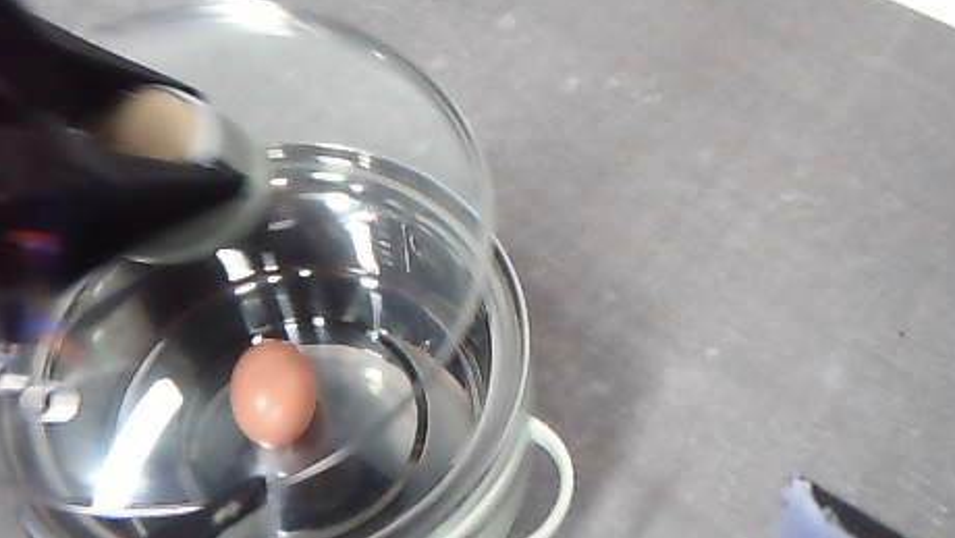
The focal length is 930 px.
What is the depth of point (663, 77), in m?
0.70
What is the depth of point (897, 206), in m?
0.64
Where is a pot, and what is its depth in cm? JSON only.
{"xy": [476, 532], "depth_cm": 41.1}
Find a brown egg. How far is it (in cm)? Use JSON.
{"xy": [277, 395], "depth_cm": 45.9}
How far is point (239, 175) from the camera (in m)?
0.35
